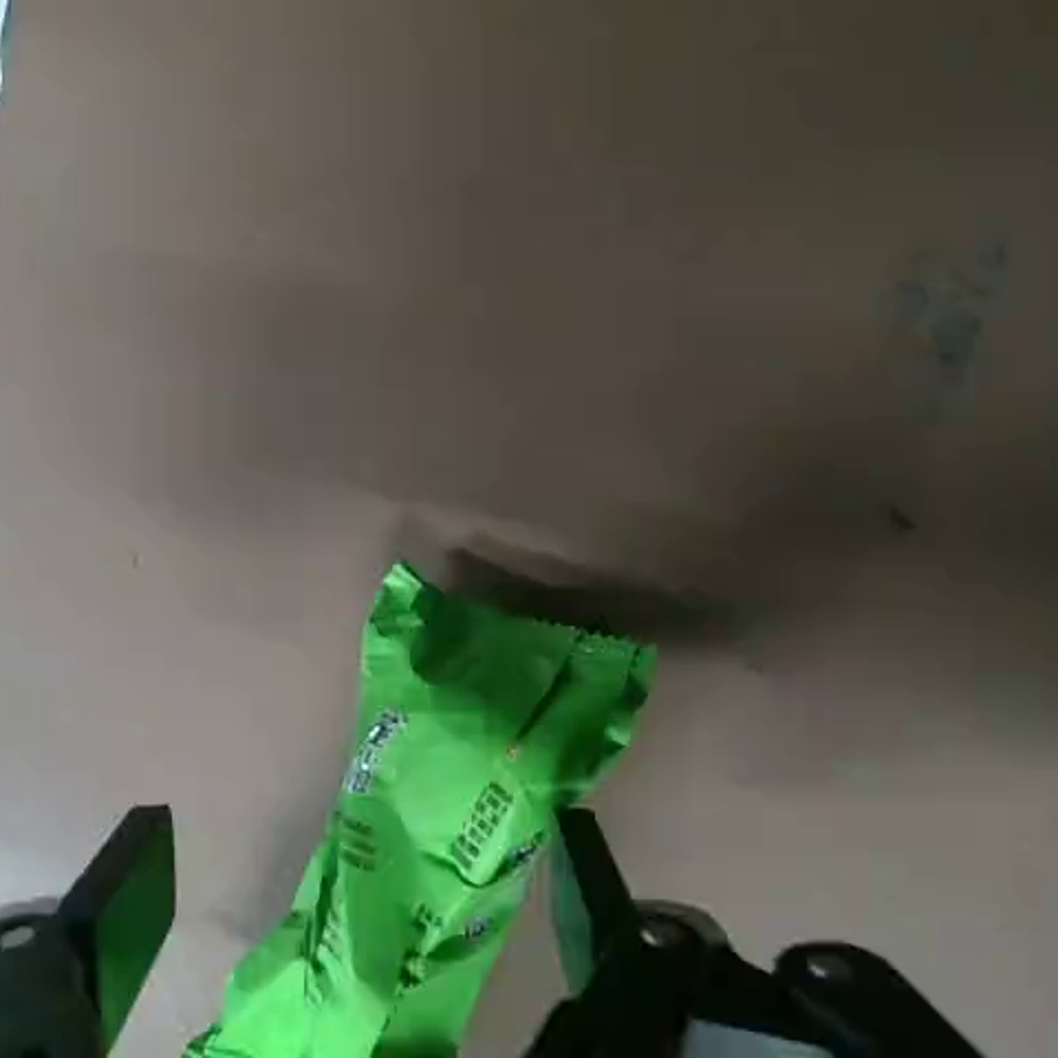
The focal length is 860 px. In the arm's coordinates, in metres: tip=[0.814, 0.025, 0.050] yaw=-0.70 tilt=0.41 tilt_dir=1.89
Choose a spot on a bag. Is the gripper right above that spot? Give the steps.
Bag: pixel (466, 812)
Going straight down, the gripper lands at: (370, 829)
Offset right in the picture ≈ 0.018 m
Offset up in the picture ≈ 0.003 m
Picture right, in the arm's axes = (cos(yaw), sin(yaw)) = (cos(-0.70), sin(-0.70)) = (0.765, -0.644)
Picture up, in the arm's axes = (-sin(yaw), cos(yaw)) = (0.644, 0.765)
Move = offset right · picture right + offset up · picture up = 0.018 · (0.765, -0.644) + 0.003 · (0.644, 0.765) = (0.016, -0.009) m
Goal = tip + move = (0.814, 0.025) + (0.016, -0.009) = (0.830, 0.016) m
Length of the move = √(0.016² + (-0.009)²) = 0.018 m
Lined up (within 0.02 m)? 0.018 < 0.02, so yes
